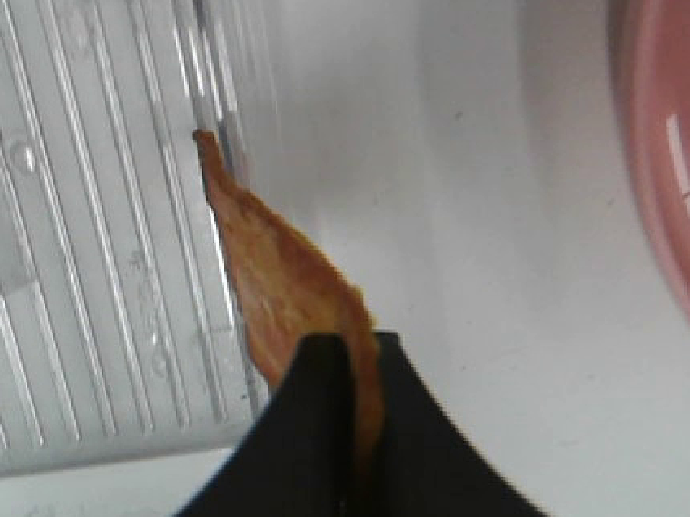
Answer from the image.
Operator: Is it the spot at pixel x=261, y=187 or the spot at pixel x=295, y=498 that's closer to the camera?
Robot: spot at pixel x=295, y=498
Operator: For this image, determine the depth of the spot at pixel x=469, y=385. In centimetres, please.
Robot: 23.9
Operator: What depth does the camera see the spot at pixel x=515, y=284 at? In centimetres, please.
Robot: 22.7
Operator: Quick one: how much further out is the spot at pixel x=195, y=179 than the spot at pixel x=507, y=501? In centimetres, please.
Robot: 13.7
